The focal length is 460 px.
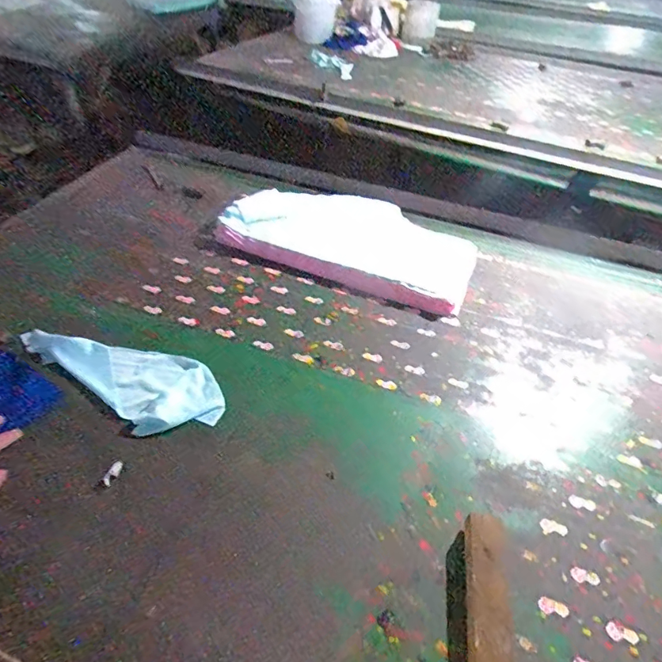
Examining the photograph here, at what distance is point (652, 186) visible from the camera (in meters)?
1.38

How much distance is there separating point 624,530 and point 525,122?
1.39 meters

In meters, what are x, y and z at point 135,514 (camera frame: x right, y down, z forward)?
(-0.260, 0.243, 0.613)

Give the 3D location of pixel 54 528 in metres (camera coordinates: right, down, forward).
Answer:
(-0.351, 0.250, 0.585)

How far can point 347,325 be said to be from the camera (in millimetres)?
869

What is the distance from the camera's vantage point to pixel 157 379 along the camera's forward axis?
2.430 feet

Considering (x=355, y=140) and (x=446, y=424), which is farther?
(x=355, y=140)

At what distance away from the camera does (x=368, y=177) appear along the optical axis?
1167mm

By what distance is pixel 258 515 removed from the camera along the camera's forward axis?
2.048ft

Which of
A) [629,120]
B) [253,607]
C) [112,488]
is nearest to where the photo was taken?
[253,607]

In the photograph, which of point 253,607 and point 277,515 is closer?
point 253,607

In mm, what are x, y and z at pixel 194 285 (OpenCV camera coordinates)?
(-272, -91, 919)

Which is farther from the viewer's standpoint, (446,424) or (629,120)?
(629,120)

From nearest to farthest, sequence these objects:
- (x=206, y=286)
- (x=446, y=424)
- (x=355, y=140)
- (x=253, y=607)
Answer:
(x=253, y=607) → (x=446, y=424) → (x=206, y=286) → (x=355, y=140)

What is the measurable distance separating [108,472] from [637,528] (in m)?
0.72

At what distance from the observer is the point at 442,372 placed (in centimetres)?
79.5

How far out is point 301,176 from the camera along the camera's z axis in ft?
4.54

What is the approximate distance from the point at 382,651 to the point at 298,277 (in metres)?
0.66

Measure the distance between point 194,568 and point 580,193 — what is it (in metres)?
1.37

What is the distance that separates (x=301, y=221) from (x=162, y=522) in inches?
27.47

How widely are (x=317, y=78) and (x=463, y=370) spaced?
46.44 inches

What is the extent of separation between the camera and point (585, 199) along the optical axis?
132.9 centimetres

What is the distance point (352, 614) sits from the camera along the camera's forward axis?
53.7 cm
